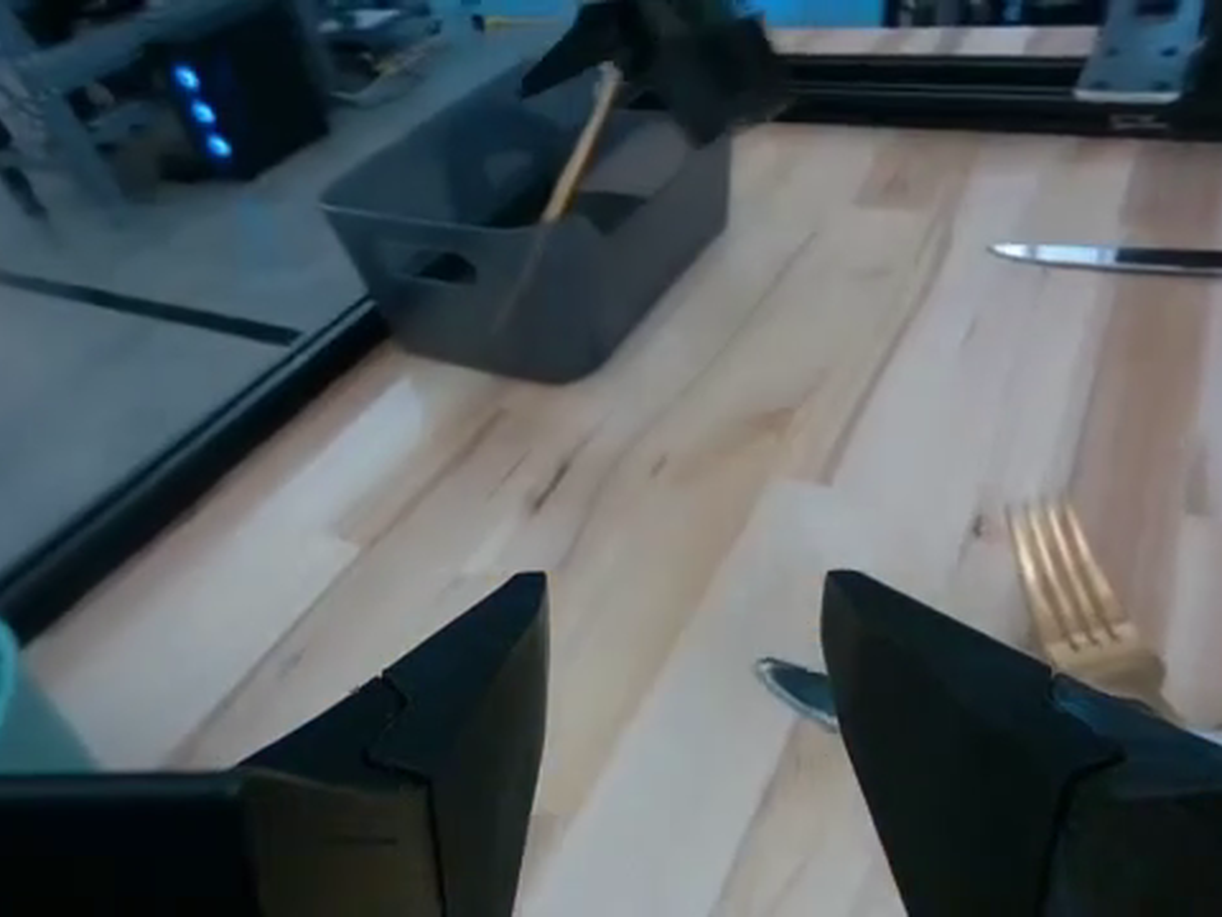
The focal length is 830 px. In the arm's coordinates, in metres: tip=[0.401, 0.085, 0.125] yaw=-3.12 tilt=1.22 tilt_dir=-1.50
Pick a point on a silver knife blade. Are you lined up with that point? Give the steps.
Silver knife blade: pixel (1210, 263)
Where the gripper would land, going straight down: below the image
Offset right in the image ≈ 0.237 m
Offset up in the image ≈ 0.258 m
Image right, in the arm's axes = (cos(yaw), sin(yaw)) = (cos(-3.12), sin(-3.12)) = (-1.000, -0.022)
Image up, in the arm's axes = (-sin(yaw), cos(yaw)) = (0.022, -1.000)
Move = offset right × image right + offset up × image up = 0.237 × (-1.000, -0.022) + 0.258 × (0.022, -1.000) = (-0.231, -0.263) m
Goal = tip + move = (0.401, 0.085) + (-0.231, -0.263) = (0.170, -0.178) m
Length of the move = √((-0.231)² + (-0.263)²) = 0.350 m
Lined up (within 0.02 m)? 0.350 ≥ 0.02, so no
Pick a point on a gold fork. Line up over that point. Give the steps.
Gold fork: pixel (1093, 645)
Where the gripper would land, going straight down: below the image
Offset right in the image ≈ 0.112 m
Offset up in the image ≈ 0.076 m
Image right, in the arm's axes = (cos(yaw), sin(yaw)) = (cos(-3.12), sin(-3.12)) = (-1.000, -0.022)
Image up, in the arm's axes = (-sin(yaw), cos(yaw)) = (0.022, -1.000)
Move = offset right × image right + offset up × image up = 0.112 × (-1.000, -0.022) + 0.076 × (0.022, -1.000) = (-0.110, -0.078) m
Goal = tip + move = (0.401, 0.085) + (-0.110, -0.078) = (0.291, 0.007) m
Length of the move = √((-0.110)² + (-0.078)²) = 0.135 m
Lined up to begin with (within 0.02 m)? 0.135 ≥ 0.02, so no
